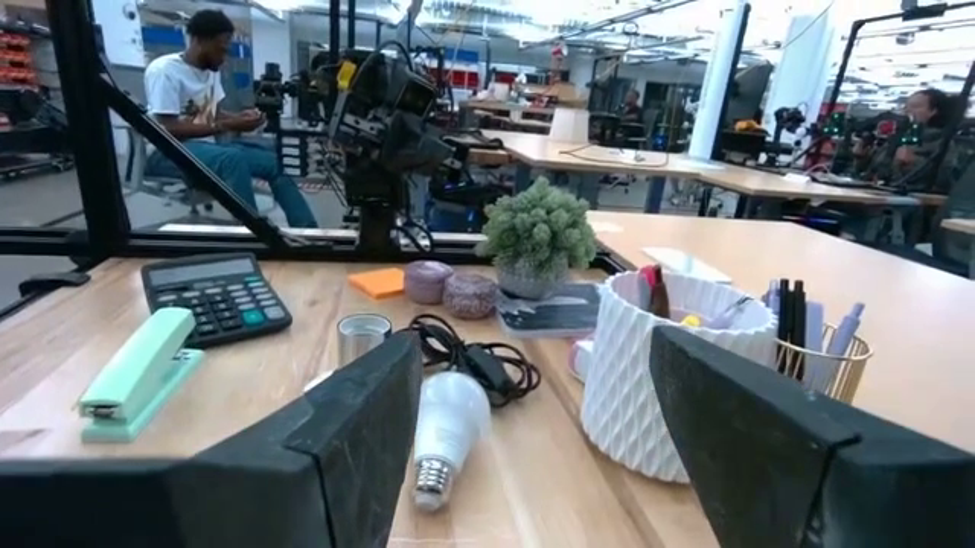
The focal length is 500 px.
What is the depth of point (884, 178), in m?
2.823
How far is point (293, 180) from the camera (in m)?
2.611
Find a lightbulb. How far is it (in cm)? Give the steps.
Pixel: (454, 408)
Endpoints: (441, 505), (461, 373)
Size in pixels = √((461 - 441)² + (505 - 373)²) = 134 px
Actual size ≈ 8.9 cm
Depth = focal length · actual size / size in pixels = 500 · 8.9 / 134 = 33.2 cm
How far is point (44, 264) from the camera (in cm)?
63.4
